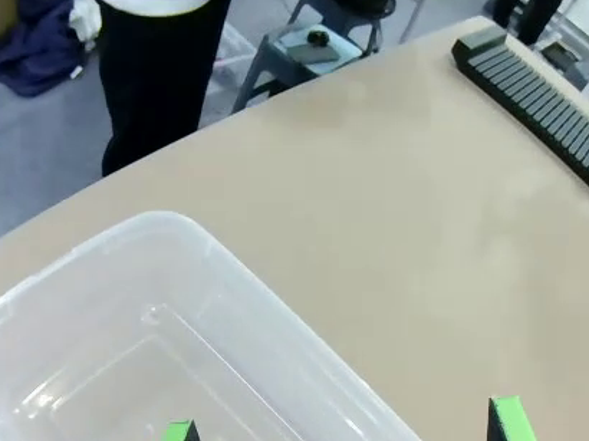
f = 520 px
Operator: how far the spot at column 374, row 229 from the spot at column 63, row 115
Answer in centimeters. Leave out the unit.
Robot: 158.2
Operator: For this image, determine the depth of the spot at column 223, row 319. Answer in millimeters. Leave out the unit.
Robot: 410
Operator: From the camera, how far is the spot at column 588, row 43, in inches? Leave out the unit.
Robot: 144.1
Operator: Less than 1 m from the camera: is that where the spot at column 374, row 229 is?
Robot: yes
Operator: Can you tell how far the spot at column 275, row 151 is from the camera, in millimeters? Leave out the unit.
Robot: 601
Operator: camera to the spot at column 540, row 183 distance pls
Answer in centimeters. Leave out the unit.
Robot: 72.4
